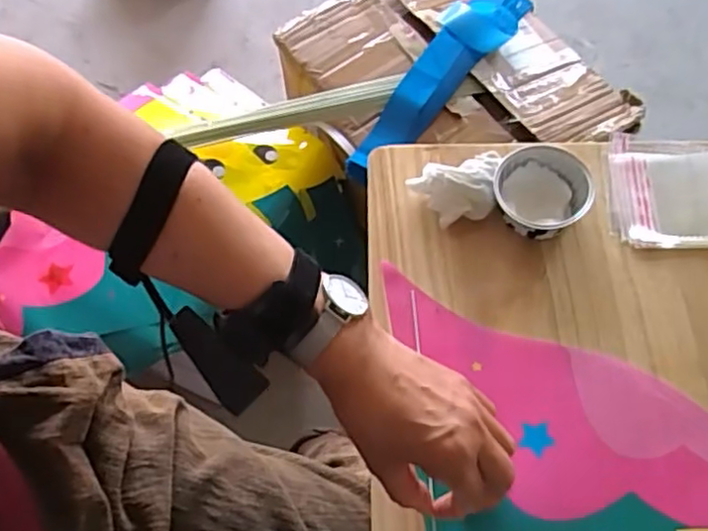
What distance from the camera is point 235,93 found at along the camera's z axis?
107.6 cm

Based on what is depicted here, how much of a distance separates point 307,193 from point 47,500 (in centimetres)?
58.1

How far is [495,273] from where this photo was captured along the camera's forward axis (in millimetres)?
576

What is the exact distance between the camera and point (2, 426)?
16.39 inches

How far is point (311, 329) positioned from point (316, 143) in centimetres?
60.1

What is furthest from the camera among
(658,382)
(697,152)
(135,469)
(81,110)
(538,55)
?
(538,55)

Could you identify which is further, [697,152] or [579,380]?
[697,152]

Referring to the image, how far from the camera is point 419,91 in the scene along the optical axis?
0.894 m

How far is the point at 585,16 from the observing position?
1546mm

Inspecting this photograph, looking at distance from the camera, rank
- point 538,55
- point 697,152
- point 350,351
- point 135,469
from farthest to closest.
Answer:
1. point 538,55
2. point 697,152
3. point 135,469
4. point 350,351

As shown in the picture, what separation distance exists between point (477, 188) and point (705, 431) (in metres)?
0.259

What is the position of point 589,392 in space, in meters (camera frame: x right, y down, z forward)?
(0.181, 0.098, 0.522)

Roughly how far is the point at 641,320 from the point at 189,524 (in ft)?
1.235

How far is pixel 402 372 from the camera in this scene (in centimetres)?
42.3

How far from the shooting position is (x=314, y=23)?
98.7cm

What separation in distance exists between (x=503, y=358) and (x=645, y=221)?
0.592ft

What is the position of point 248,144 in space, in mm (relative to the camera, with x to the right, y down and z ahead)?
(-149, -171, 973)

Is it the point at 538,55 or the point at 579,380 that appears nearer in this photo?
the point at 579,380

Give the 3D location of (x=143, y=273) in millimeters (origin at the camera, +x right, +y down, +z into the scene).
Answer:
(-128, 5, 422)

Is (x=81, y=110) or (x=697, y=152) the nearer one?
(x=81, y=110)

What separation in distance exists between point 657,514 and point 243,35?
126.9 centimetres

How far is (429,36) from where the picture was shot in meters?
0.972

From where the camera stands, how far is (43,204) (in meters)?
0.386
